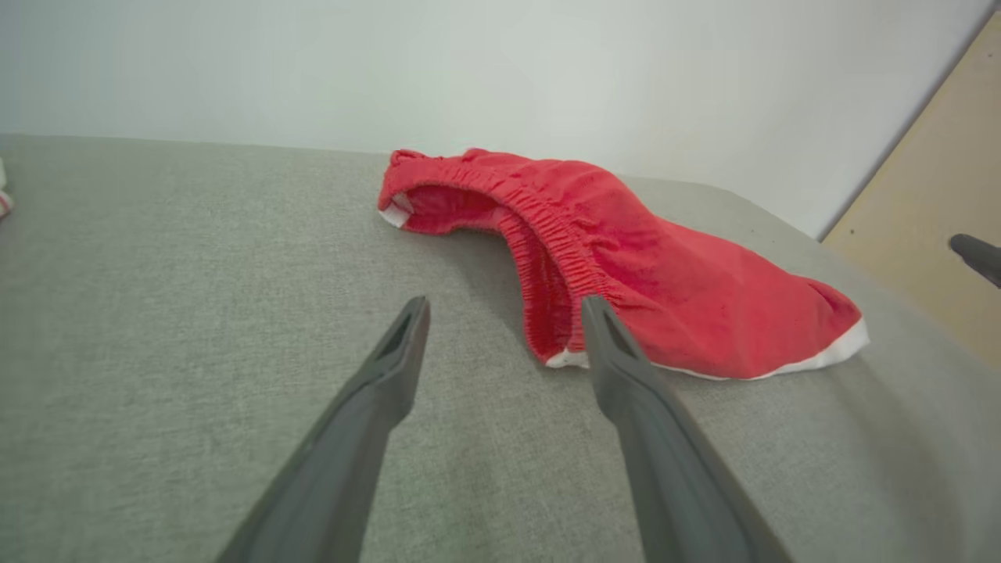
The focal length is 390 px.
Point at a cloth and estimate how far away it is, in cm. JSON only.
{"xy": [731, 319], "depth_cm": 20.6}
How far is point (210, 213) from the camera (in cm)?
21.9
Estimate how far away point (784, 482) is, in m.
0.181
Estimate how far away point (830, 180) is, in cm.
101.1
